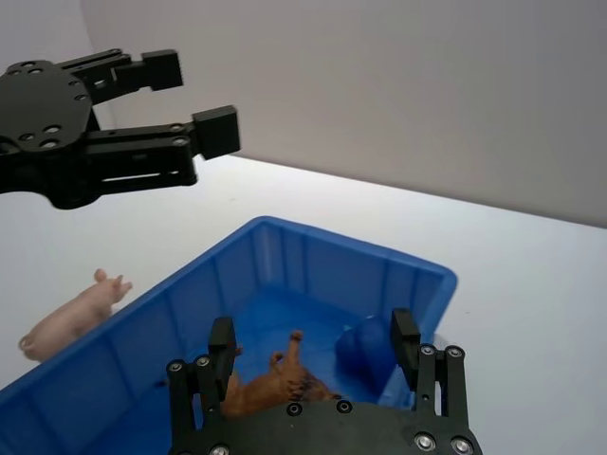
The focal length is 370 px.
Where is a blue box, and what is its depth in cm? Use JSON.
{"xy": [281, 275], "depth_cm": 35.7}
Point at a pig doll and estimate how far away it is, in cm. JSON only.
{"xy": [85, 312], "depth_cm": 29.0}
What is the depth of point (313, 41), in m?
0.514
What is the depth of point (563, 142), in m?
0.422
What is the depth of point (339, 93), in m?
0.533
